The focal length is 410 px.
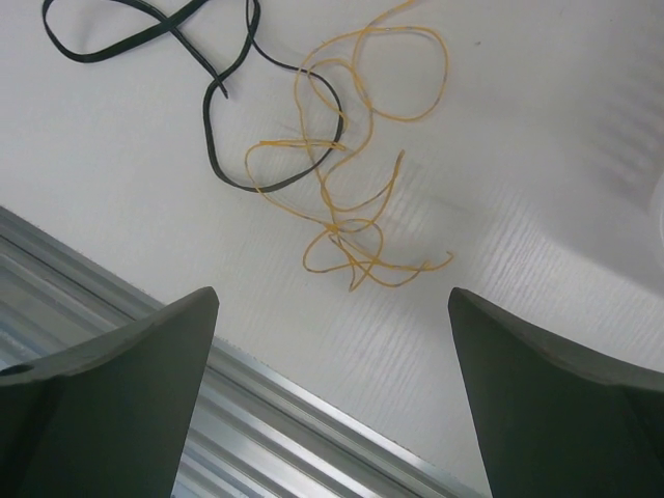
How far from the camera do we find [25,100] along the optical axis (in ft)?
1.09

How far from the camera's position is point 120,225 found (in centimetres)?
32.0

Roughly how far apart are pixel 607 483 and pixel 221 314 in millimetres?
272

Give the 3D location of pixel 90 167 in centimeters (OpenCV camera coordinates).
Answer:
(-19.4, -7.0, 32.2)

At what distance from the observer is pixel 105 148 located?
317mm

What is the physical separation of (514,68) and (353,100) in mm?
100

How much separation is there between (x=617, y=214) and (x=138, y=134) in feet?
1.09

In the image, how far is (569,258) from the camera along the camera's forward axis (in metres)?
0.24

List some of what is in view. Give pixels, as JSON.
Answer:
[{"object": "yellow cable", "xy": [342, 236]}]

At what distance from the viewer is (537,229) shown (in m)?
0.25

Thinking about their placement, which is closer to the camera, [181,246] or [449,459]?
[449,459]

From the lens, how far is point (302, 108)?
275 millimetres

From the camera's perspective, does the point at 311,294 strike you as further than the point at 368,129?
Yes

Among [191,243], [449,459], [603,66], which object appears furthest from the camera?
[191,243]

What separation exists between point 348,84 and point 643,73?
171 millimetres

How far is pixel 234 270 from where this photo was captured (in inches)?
11.78

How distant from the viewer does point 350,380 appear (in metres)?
0.29

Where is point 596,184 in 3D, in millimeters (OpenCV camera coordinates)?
(156, -42, 237)
